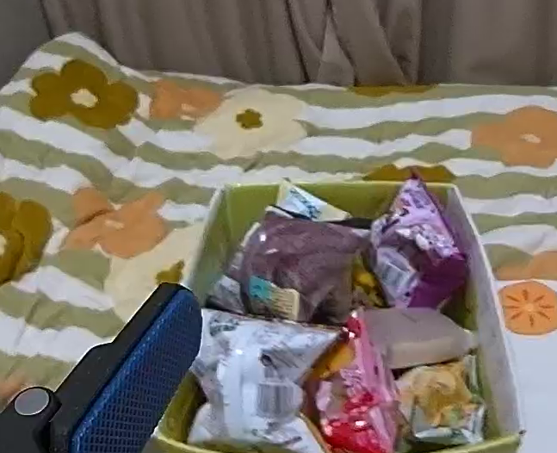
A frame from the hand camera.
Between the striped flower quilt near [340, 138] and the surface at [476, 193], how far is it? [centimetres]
That's roughly 39.3 cm.
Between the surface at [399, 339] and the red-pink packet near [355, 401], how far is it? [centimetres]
That's roughly 9.2 cm.
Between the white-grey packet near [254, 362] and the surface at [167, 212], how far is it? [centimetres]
That's roughly 80.3 cm.
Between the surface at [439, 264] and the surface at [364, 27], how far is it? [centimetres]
That's roughly 103.0 cm.
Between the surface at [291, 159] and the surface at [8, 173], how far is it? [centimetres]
That's roughly 68.7 cm.
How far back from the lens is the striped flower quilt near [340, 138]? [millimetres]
Maybe 1323 mm.
